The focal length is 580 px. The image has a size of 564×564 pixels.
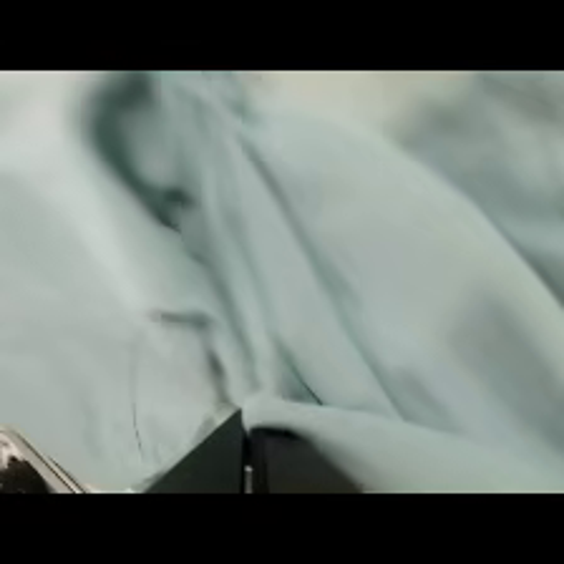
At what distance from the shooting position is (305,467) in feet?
0.474

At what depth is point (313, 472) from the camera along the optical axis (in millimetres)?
142
